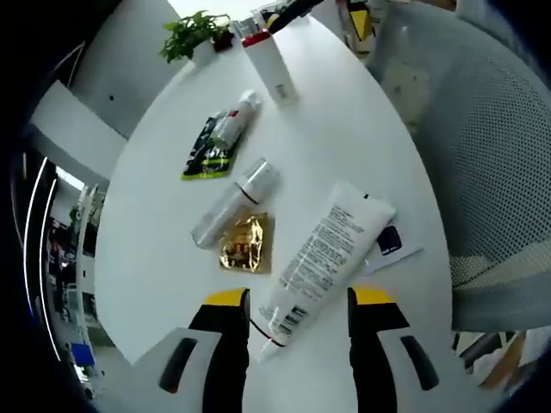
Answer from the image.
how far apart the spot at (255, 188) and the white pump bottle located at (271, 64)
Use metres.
0.167 metres
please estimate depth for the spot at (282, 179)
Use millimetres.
206 millimetres
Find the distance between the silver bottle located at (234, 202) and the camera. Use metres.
0.182 metres
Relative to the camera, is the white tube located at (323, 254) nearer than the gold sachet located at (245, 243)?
Yes
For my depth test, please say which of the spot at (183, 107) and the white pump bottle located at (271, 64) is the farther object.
The spot at (183, 107)
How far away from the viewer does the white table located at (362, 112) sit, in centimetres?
20.5 centimetres
